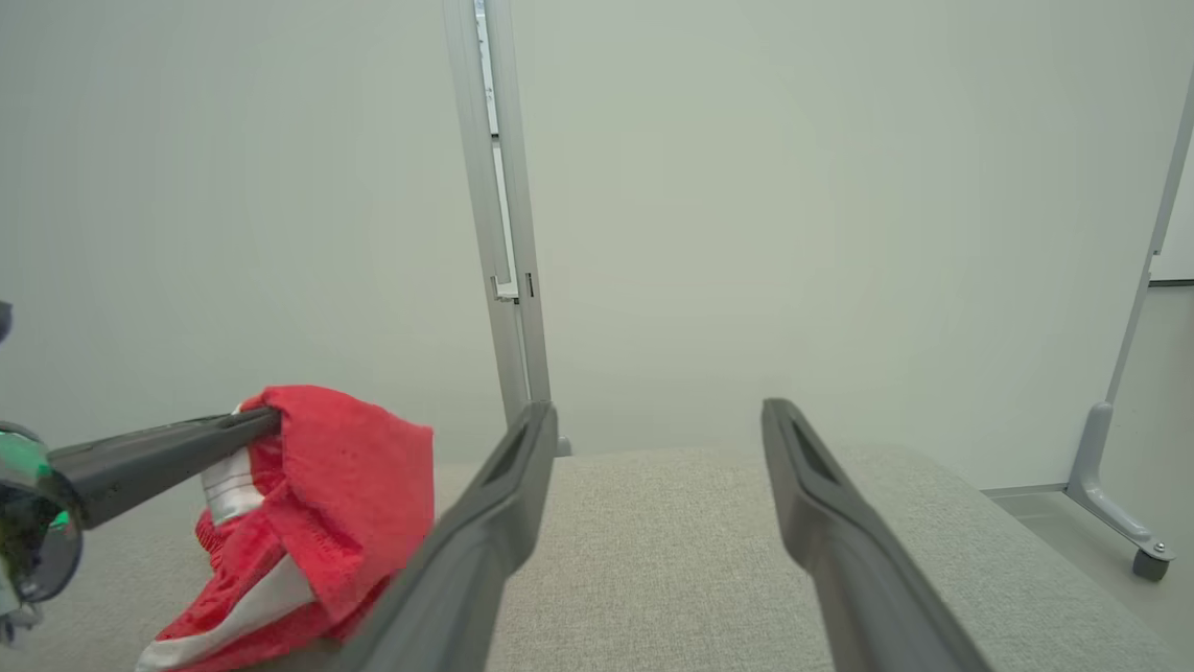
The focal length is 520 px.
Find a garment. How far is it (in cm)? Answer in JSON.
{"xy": [312, 526], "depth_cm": 23.0}
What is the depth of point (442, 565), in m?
0.072
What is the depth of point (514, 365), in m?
0.776
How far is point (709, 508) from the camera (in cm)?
40.8
